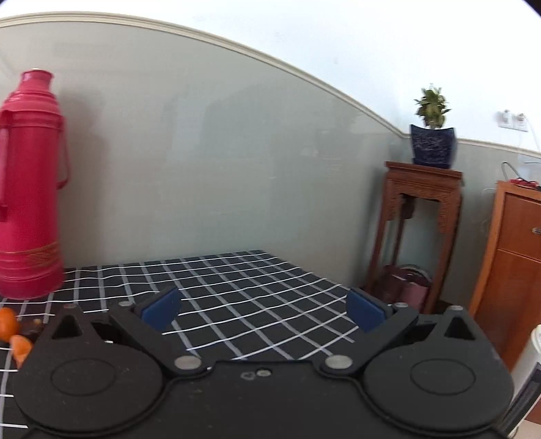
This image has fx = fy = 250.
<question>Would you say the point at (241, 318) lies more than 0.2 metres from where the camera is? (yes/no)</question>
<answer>yes</answer>
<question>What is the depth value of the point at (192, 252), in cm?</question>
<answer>I'd say 56.6 centimetres.</answer>
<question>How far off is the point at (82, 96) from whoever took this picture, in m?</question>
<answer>The point at (82, 96) sits about 0.354 metres away.</answer>
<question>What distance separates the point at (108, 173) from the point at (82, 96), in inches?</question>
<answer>I get 6.8 inches.</answer>
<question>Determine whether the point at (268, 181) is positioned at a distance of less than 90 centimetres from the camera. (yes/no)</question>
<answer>yes</answer>
